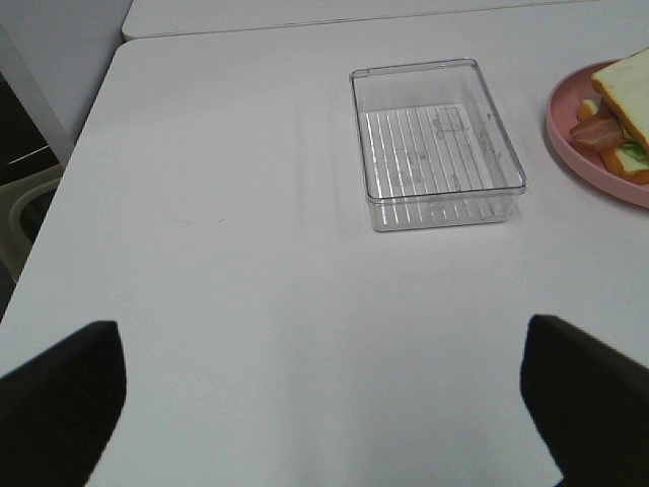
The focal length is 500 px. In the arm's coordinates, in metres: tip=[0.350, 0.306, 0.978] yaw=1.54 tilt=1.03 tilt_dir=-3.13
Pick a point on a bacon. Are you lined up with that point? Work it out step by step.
Bacon: pixel (600, 132)
Spot straight below the gripper: below the picture
Offset right in the picture ≈ 0.247 m
Offset up in the picture ≈ 0.302 m
Picture right, in the arm's axes = (cos(yaw), sin(yaw)) = (cos(1.54), sin(1.54)) = (0.031, 1.000)
Picture up, in the arm's axes = (-sin(yaw), cos(yaw)) = (-1.000, 0.031)
Move = offset right * picture right + offset up * picture up = 0.247 * (0.031, 1.000) + 0.302 * (-1.000, 0.031) = (-0.294, 0.256) m
Target = tip + move = (0.350, 0.306) + (-0.294, 0.256) = (0.056, 0.562) m
Length of the move = sqrt((-0.294)^2 + 0.256^2) = 0.390 m
Lined up (within 0.02 m)? 0.390 >= 0.02, so no
